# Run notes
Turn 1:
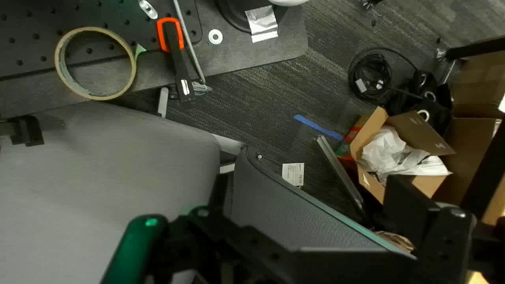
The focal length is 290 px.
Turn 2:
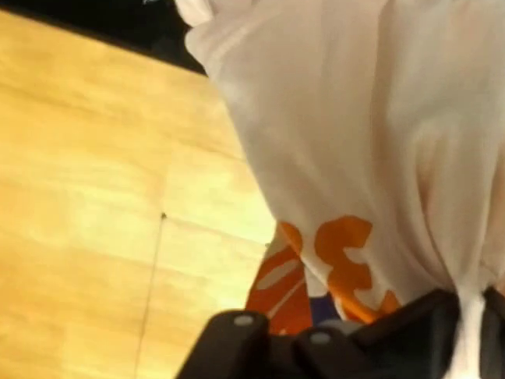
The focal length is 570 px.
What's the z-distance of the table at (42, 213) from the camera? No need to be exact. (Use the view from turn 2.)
About 570 millimetres.
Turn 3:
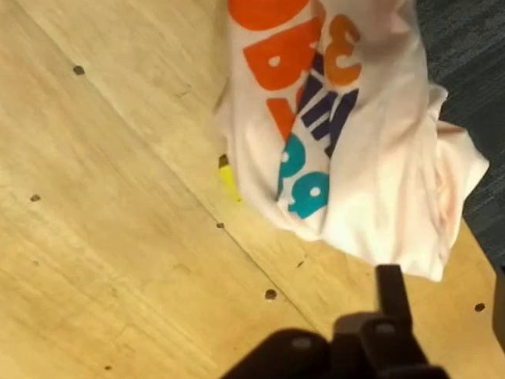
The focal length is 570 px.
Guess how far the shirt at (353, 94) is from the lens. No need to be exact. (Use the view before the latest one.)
About 174 millimetres.
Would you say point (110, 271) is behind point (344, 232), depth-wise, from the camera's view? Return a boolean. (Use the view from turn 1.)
False
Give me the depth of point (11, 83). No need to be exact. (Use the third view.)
About 345 millimetres.
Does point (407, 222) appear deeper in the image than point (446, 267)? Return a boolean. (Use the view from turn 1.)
True
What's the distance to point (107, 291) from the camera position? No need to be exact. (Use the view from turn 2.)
About 598 millimetres.
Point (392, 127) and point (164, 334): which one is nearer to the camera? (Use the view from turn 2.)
Point (392, 127).
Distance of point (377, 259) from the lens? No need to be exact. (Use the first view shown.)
About 91 millimetres.
